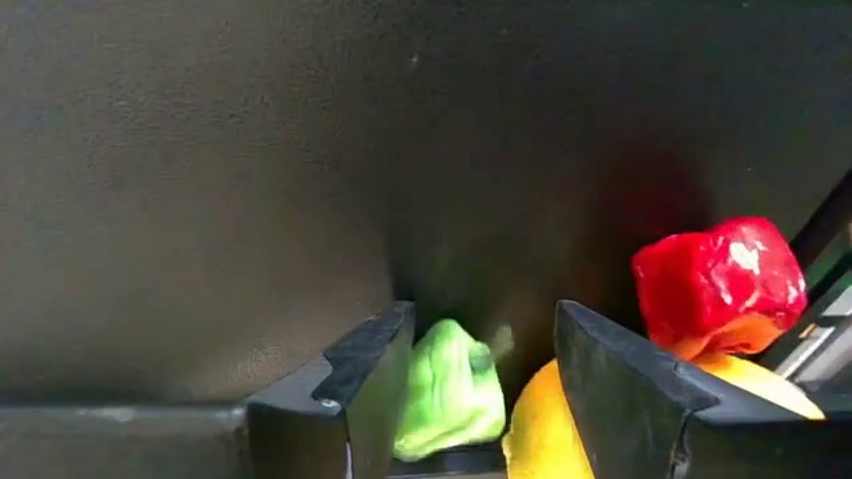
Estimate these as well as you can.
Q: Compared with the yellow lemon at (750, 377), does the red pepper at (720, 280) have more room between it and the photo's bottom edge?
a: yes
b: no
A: a
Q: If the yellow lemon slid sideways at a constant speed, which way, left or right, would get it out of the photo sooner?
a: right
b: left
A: a
